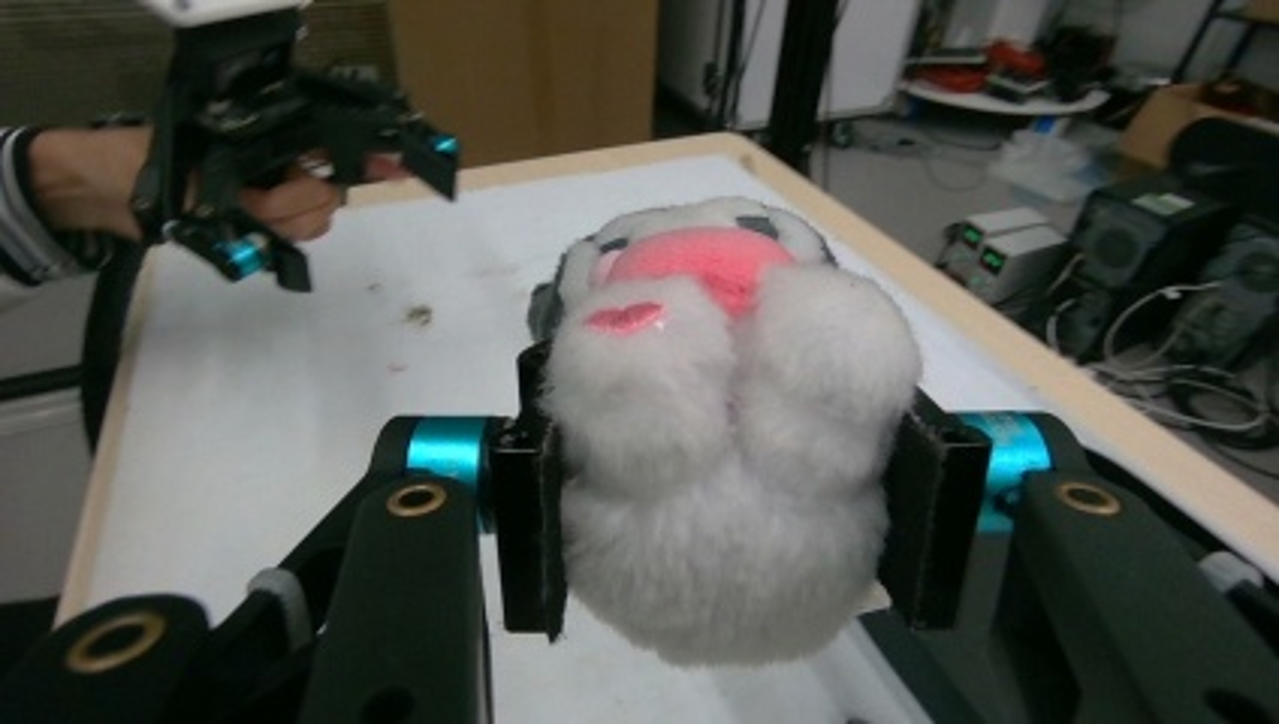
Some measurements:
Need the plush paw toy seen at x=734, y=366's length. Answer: 7.0 cm.
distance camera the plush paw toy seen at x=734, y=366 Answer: 8.3 cm.
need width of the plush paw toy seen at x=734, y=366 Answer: 4.3 cm.
